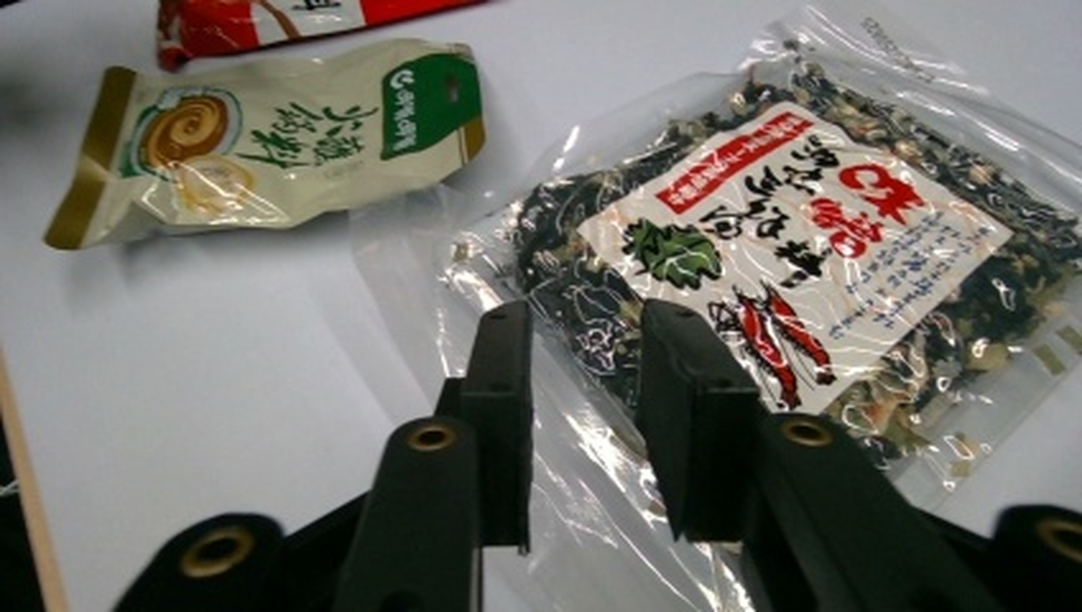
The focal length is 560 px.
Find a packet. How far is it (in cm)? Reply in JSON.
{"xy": [276, 141], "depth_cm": 24.9}
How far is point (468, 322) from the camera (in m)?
0.205
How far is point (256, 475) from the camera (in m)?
0.180
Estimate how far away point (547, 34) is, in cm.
29.8
